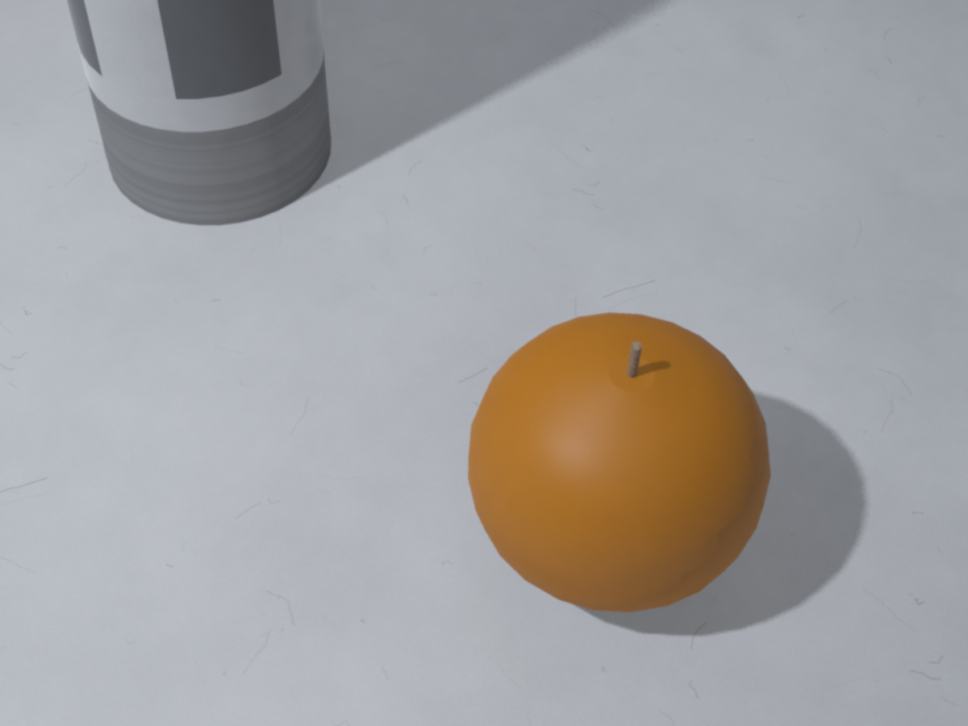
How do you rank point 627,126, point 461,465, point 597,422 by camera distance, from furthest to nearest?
1. point 627,126
2. point 461,465
3. point 597,422

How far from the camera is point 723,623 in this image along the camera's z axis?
1.184 ft

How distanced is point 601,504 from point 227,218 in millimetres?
191

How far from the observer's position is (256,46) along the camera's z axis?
1.325ft

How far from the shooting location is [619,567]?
32.0cm

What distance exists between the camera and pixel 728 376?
0.333 metres

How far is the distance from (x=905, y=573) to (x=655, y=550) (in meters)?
0.093

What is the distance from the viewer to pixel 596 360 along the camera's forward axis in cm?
32.7

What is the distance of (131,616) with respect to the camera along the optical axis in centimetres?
35.8

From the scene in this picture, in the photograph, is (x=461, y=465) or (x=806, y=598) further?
(x=461, y=465)

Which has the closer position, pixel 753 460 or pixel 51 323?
pixel 753 460

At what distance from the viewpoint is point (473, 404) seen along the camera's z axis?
0.405 meters

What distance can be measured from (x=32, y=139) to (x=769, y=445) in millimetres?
270

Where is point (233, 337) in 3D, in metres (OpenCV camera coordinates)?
(-0.076, -0.008, 0.420)

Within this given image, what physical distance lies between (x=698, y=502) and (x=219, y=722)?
130mm

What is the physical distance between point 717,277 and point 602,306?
40mm

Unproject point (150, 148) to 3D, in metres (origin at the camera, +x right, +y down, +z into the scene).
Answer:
(-0.104, -0.067, 0.428)

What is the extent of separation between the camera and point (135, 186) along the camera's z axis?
44.7cm

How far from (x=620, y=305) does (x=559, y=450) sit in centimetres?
12.4

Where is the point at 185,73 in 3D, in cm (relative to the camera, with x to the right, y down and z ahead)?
(-8.7, -8.5, 40.2)

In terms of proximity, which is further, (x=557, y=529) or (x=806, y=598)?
(x=806, y=598)

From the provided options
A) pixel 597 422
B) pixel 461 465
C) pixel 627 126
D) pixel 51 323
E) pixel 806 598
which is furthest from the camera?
pixel 627 126

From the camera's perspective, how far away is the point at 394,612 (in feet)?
1.184
